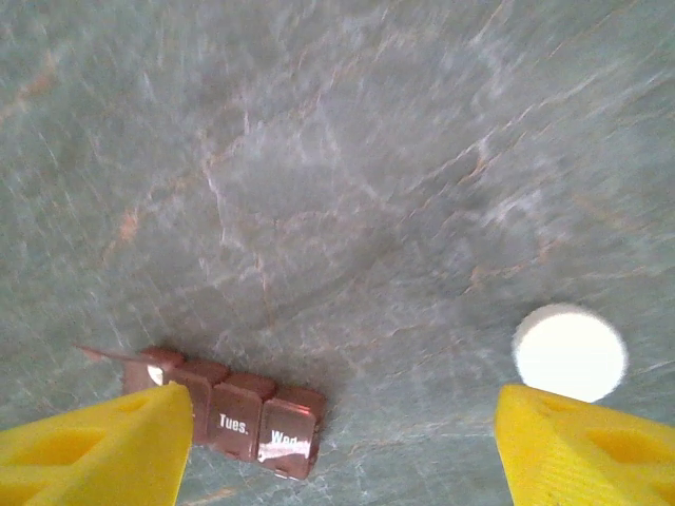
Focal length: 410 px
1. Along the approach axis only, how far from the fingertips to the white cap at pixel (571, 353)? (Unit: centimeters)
around 6.6 centimeters
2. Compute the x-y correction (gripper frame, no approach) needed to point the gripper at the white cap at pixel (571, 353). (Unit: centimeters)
right 9.5 centimeters and down 4.1 centimeters
